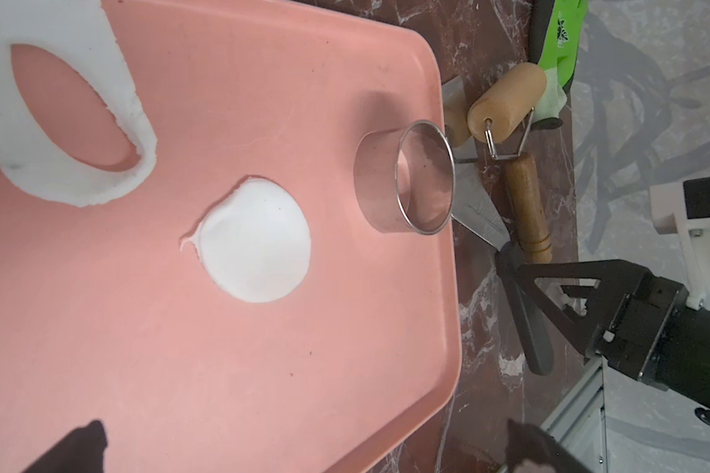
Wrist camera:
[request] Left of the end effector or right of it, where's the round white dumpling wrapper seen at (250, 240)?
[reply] I'm going with left.
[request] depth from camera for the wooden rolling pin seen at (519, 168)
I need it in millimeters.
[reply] Close to 397 mm.
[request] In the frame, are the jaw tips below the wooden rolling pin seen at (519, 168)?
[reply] Yes.
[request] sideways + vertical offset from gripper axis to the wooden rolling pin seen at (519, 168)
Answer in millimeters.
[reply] The alignment correction needed for the wooden rolling pin seen at (519, 168) in the gripper's frame is 211 mm to the right and 54 mm down.
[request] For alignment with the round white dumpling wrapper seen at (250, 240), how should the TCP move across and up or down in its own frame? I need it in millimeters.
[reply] In the end effector's frame, pointing the fingers straight at the round white dumpling wrapper seen at (250, 240) calls for a shift of 27 mm to the left and 21 mm down.
